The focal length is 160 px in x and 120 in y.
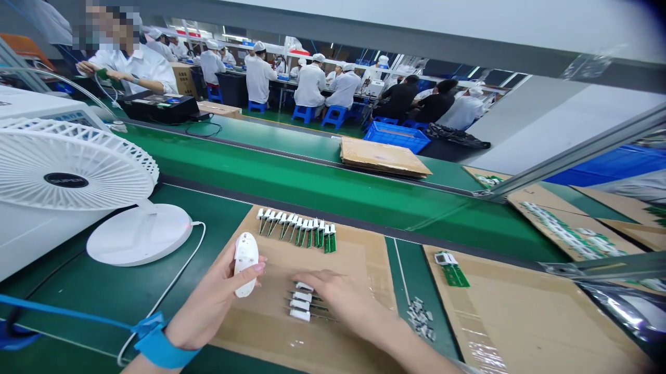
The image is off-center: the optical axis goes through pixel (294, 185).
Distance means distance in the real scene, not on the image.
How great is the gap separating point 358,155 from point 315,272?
23.52 inches

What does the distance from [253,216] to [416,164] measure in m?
0.74

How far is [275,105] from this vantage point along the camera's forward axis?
4.06 m

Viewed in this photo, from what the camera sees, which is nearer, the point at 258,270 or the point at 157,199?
the point at 258,270

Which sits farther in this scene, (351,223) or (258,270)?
(351,223)

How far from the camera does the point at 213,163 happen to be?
22.99 inches

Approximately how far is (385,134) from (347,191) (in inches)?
59.97

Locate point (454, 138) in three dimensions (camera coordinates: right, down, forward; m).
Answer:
(1.534, -0.593, 1.557)

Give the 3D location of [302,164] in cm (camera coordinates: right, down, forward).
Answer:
(3.1, -11.6, 68.8)

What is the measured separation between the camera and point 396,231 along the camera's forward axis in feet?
1.48

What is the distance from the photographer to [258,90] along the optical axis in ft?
10.54

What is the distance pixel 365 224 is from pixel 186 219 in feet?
1.50

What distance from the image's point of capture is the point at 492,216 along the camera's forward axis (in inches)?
24.33

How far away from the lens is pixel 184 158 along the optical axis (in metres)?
0.58

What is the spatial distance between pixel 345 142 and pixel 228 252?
76.8 cm

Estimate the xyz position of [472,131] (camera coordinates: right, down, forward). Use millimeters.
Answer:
(2124, -849, 1933)

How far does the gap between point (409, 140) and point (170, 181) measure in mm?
2039

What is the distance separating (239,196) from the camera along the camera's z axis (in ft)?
1.56

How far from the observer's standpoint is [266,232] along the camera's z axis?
0.38 meters

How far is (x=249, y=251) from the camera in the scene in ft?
0.94
